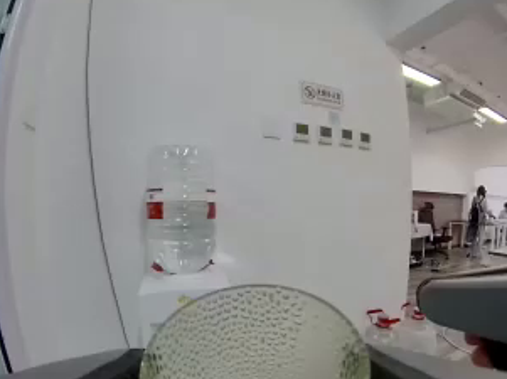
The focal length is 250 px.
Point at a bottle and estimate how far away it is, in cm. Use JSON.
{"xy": [181, 199], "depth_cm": 81.9}
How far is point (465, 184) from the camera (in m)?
5.244
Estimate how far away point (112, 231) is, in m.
0.956
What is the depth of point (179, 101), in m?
1.020
